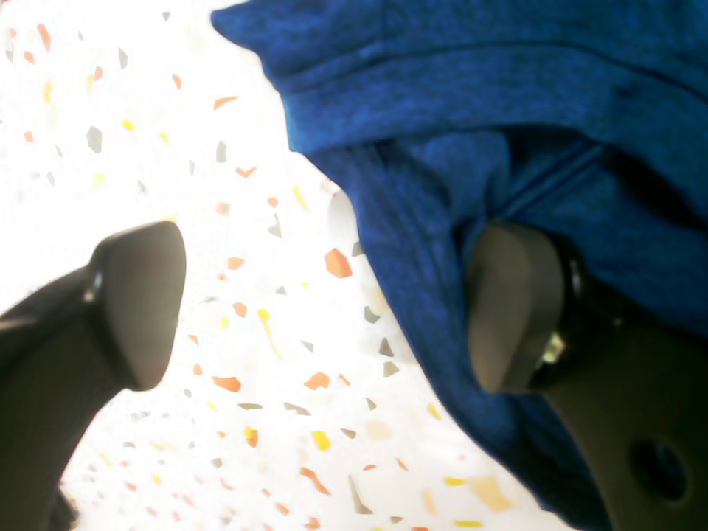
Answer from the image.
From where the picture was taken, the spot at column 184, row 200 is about 20cm away.
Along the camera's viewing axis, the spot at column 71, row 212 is 24cm out.
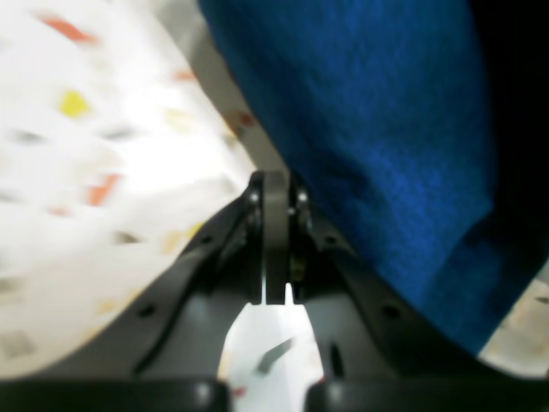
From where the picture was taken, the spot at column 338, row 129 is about 12cm away.
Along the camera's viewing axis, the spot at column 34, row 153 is 11cm out.
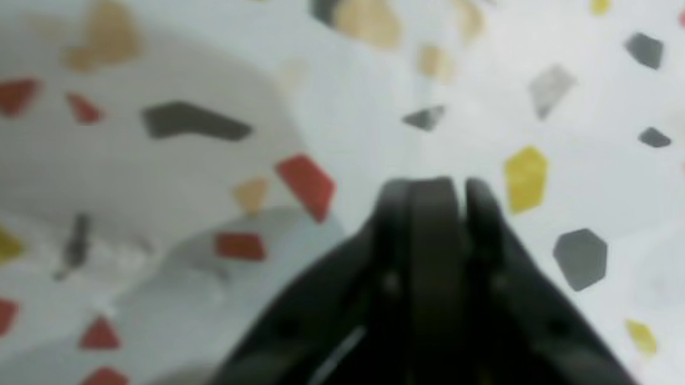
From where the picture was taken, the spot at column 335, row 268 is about 10cm away.
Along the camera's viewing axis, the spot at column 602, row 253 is 15cm out.
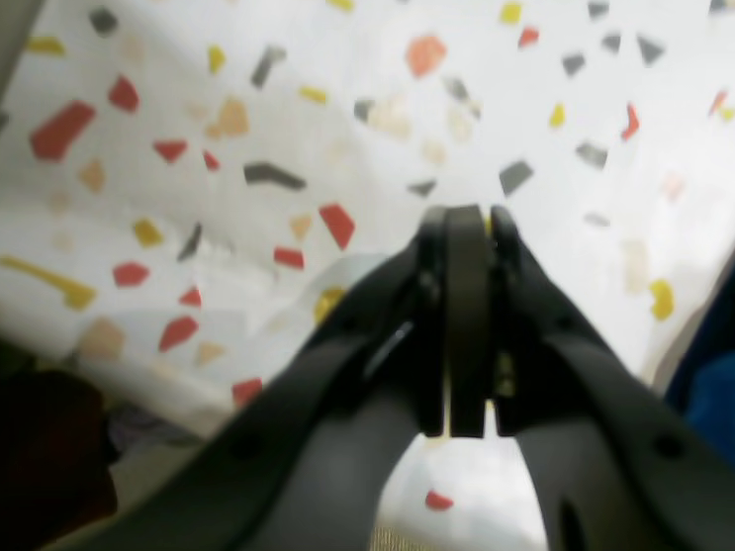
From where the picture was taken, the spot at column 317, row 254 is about 17cm away.
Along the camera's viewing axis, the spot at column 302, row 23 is 17cm out.
